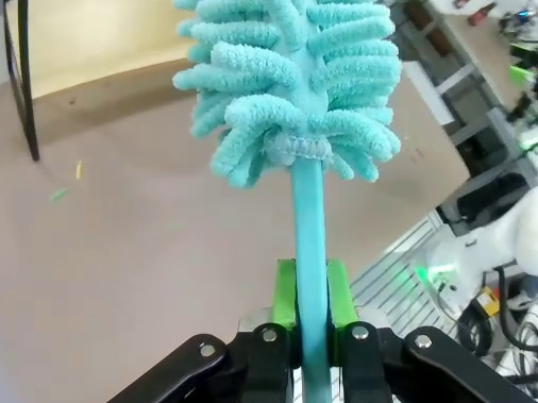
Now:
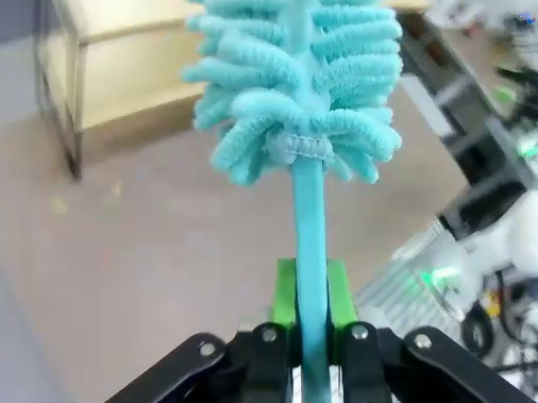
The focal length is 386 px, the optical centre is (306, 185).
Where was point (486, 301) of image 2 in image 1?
[484, 298]
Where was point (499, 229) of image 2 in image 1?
[501, 225]
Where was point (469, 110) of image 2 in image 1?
[471, 100]
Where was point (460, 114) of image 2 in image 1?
[462, 104]
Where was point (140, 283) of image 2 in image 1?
[103, 272]
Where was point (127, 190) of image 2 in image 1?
[93, 169]
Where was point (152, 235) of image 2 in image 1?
[118, 219]
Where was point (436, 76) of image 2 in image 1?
[438, 64]
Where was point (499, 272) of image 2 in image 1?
[499, 269]
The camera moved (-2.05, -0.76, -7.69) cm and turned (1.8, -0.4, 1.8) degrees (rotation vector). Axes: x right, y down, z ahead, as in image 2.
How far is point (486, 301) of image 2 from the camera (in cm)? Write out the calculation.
In image 1: (484, 298)
Lens distortion: too large to triangulate
Estimated depth ≈ 110.3 cm
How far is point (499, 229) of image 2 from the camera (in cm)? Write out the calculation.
In image 1: (501, 225)
Lens distortion: too large to triangulate
Estimated depth ≈ 97.2 cm
